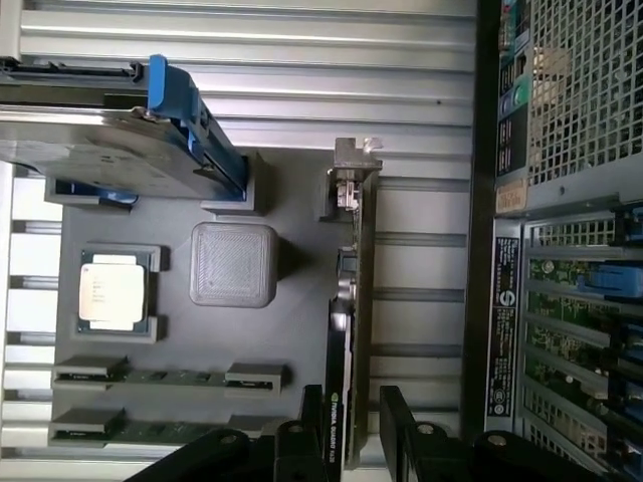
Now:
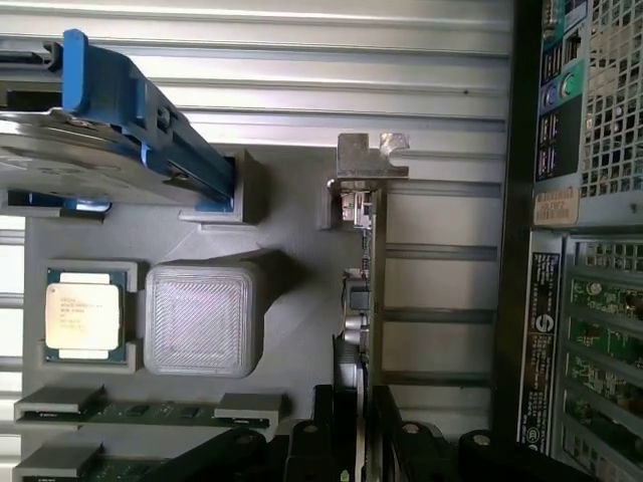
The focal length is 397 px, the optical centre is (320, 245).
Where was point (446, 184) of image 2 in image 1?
[424, 180]
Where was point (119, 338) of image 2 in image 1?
[142, 312]
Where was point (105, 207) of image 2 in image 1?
[133, 199]
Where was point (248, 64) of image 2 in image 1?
[255, 79]
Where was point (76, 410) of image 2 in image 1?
[105, 373]
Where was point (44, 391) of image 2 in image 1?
[75, 358]
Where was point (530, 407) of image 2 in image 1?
[497, 371]
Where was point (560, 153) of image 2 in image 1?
[514, 151]
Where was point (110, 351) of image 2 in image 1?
[134, 323]
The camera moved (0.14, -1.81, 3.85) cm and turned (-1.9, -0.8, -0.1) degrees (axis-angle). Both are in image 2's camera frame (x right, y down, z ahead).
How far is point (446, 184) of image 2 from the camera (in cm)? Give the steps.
In image 1: (424, 180)
Lens distortion: small
Corrected for the turn = (424, 180) rotated by (1.9, 0.8, 0.1) degrees = (431, 166)
Parallax in y = 166 - 184 = -18 px
Pixels from centre = 166 - 245 = -79 px
Depth = (focal length · move down - pixels from centre · move ahead) / parallax = (397 · (-1.81) - (-79) · 3.85) / (-18) = (-718.57 - (-304.15)) / (-18) = -414.42 / (-18) = 23.0 cm
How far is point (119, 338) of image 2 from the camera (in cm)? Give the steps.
In image 1: (142, 312)
Lens distortion: small
Corrected for the turn = (142, 312) rotated by (1.9, 0.8, 0.1) degrees = (149, 298)
Parallax in y = 298 - 338 = -40 px
Pixels from centre = 298 - 245 = 53 px
Depth = (focal length · move down - pixels from centre · move ahead) / parallax = (397 · (-1.81) - 53 · 3.85) / (-40) = (-718.57 - 204.05) / (-40) = -922.62 / (-40) = 23.1 cm
